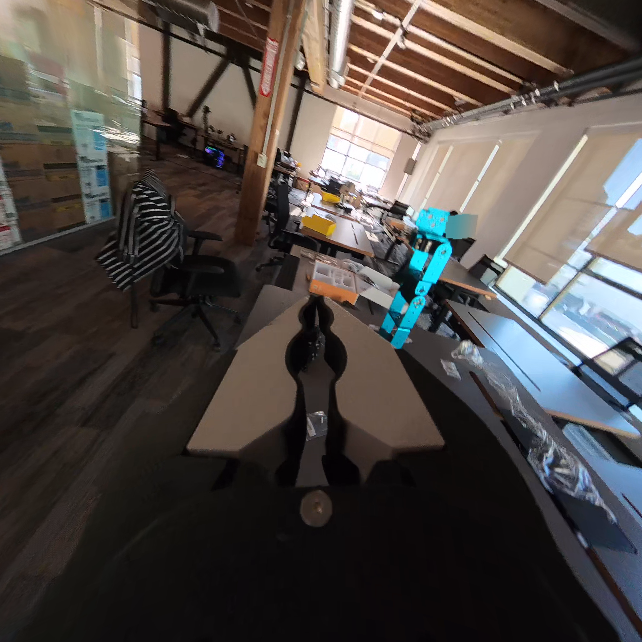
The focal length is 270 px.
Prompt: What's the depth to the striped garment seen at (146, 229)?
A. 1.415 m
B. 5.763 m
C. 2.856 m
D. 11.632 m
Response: A

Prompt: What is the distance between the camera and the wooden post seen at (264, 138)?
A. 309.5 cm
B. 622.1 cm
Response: A

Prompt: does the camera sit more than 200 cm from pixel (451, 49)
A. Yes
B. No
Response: A

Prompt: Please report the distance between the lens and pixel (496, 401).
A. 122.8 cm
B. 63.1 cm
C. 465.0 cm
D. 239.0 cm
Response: B

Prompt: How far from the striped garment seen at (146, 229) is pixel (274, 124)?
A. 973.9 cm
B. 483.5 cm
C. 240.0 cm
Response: C

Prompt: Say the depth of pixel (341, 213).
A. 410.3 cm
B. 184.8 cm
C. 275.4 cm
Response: A

